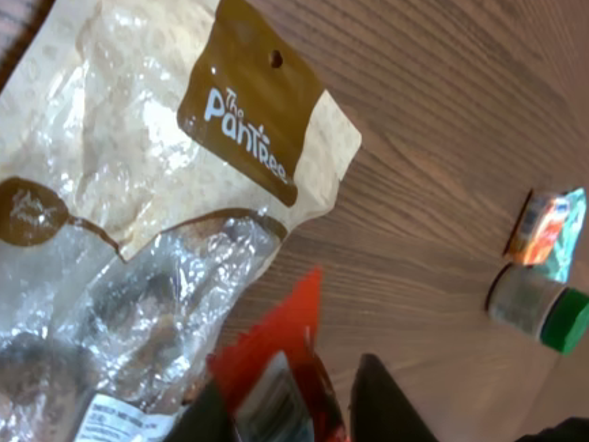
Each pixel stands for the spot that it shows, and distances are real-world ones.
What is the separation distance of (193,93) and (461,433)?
0.65 m

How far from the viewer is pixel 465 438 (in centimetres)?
65.2

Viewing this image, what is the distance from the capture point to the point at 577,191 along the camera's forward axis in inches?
21.19

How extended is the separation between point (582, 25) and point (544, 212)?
6.74 inches

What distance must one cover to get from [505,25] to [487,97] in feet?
0.16

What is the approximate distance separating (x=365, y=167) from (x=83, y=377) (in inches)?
7.03

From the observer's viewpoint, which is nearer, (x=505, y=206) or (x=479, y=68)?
(x=479, y=68)

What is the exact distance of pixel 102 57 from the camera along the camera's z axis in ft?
0.43

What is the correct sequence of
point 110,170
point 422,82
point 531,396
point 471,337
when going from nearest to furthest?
point 110,170 < point 422,82 < point 471,337 < point 531,396

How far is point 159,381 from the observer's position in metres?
0.18

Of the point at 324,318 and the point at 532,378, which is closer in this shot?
the point at 324,318

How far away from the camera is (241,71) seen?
0.548 feet

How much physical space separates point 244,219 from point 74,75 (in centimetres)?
7.9

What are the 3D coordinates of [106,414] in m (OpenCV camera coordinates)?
(-0.073, 0.076, 0.171)

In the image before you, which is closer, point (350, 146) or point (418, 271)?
point (350, 146)

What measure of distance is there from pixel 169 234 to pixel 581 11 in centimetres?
40.0

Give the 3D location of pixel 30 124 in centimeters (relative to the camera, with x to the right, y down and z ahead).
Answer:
(-7.7, -2.8, 12.8)

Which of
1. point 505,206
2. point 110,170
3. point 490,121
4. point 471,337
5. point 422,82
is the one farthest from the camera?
point 471,337

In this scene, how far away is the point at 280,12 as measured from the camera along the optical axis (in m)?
0.18

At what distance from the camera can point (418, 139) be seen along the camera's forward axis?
284 millimetres

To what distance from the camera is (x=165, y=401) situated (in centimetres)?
18.8

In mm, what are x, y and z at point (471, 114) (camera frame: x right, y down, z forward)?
(127, -76, 316)

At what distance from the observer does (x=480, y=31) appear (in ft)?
0.94
